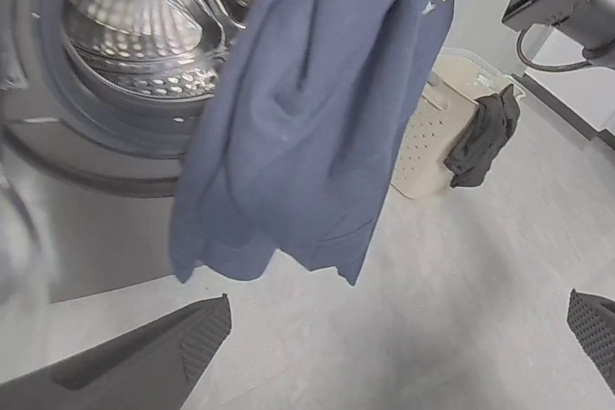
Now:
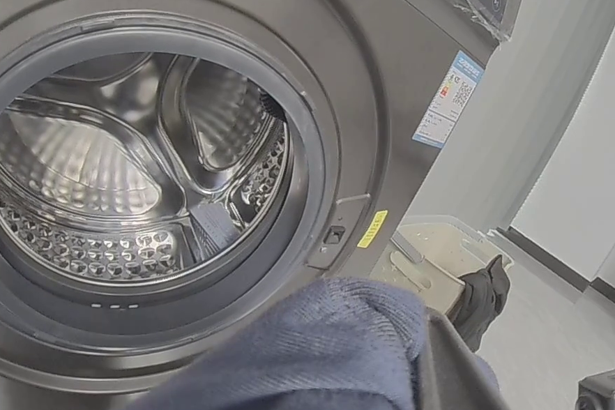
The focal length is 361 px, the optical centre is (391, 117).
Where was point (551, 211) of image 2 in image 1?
[565, 61]
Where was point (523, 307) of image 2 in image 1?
[532, 146]
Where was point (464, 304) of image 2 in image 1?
[477, 122]
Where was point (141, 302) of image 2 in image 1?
[197, 112]
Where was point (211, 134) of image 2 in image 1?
out of view
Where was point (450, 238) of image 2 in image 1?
[467, 69]
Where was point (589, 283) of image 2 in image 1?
[597, 133]
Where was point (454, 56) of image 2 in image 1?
out of view
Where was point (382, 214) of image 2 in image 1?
hidden
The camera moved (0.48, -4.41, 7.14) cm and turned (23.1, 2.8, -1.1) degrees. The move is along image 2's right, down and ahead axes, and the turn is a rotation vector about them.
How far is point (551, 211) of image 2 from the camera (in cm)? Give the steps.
In image 1: (565, 61)
Lens distortion: too large to triangulate
Depth ≈ 227.8 cm
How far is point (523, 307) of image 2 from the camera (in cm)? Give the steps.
In image 1: (532, 146)
Lens distortion: too large to triangulate
Depth ≈ 149.9 cm
